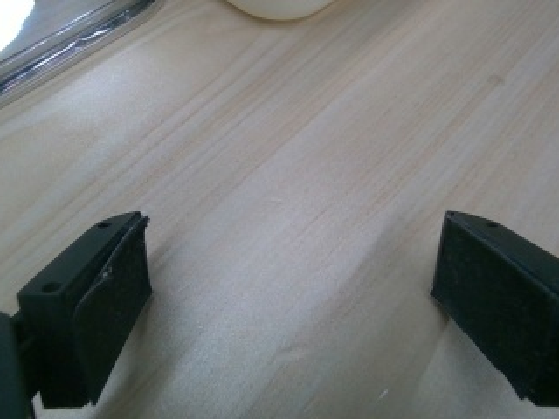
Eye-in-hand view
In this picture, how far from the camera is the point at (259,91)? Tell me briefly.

Around 5.5 inches.

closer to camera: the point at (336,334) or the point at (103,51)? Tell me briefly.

The point at (336,334), by the look of it.

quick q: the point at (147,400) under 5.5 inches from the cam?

Yes.

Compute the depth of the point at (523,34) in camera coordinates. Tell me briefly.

Somewhere near 6.4 inches.

